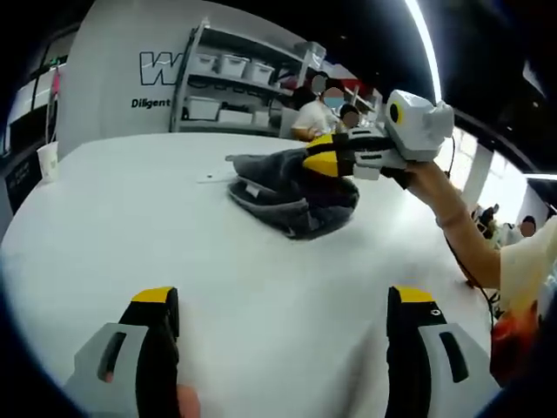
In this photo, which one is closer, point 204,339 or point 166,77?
point 204,339

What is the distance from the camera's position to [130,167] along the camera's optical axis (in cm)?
29.6

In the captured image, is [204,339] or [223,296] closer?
[204,339]

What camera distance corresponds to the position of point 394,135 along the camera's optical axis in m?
0.185

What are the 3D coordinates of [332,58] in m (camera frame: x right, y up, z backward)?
(1.129, 3.362, -3.001)

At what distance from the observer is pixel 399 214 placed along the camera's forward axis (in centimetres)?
42.1

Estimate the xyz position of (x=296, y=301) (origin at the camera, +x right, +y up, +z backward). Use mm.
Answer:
(12, -81, -148)

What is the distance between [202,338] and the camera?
0.097 meters

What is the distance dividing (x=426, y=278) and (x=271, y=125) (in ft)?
9.108

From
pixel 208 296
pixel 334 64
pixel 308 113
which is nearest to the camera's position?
pixel 208 296

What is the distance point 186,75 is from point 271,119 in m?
1.535

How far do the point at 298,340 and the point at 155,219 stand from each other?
0.205 m

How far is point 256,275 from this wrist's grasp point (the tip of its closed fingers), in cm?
4.8

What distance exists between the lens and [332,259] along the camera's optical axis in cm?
21.1

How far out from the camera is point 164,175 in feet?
0.982

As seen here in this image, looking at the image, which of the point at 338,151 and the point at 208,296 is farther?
the point at 338,151

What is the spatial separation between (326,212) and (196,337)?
217 mm

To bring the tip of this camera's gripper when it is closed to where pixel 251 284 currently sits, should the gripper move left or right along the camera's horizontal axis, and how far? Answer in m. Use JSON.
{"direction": "left", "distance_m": 0.025}

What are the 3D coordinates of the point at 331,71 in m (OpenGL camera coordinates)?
(0.854, 2.405, -2.502)

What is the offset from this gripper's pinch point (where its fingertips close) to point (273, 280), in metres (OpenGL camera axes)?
(-0.006, -0.017, -0.040)

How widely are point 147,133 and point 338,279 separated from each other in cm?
256.7

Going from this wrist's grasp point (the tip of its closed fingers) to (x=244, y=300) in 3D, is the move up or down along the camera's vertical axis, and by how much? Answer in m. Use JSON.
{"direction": "down", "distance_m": 0.025}

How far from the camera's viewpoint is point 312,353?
0.346 feet

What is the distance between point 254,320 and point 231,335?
2.3 cm

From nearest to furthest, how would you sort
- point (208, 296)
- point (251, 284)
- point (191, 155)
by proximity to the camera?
point (208, 296) → point (251, 284) → point (191, 155)

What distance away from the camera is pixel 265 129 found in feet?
7.702

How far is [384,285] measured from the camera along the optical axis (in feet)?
0.605
